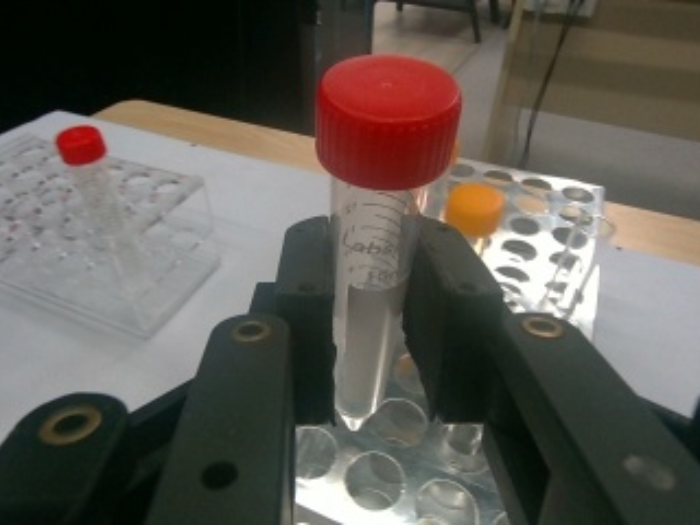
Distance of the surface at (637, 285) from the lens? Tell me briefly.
About 33.9 cm from the camera.
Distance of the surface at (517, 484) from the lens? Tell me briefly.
About 6.9 cm from the camera.
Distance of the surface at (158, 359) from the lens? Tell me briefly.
About 27.9 cm from the camera.
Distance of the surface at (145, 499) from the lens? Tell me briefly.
About 6.0 cm from the camera.
